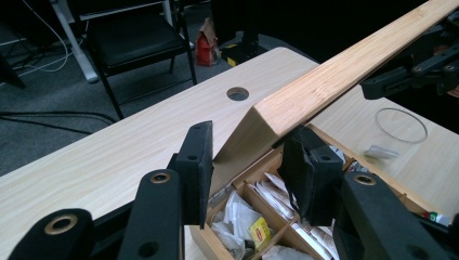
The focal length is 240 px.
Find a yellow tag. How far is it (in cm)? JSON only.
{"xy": [260, 234], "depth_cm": 26.3}
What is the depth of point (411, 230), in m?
0.051
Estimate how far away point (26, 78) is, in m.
1.566
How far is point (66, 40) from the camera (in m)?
1.872
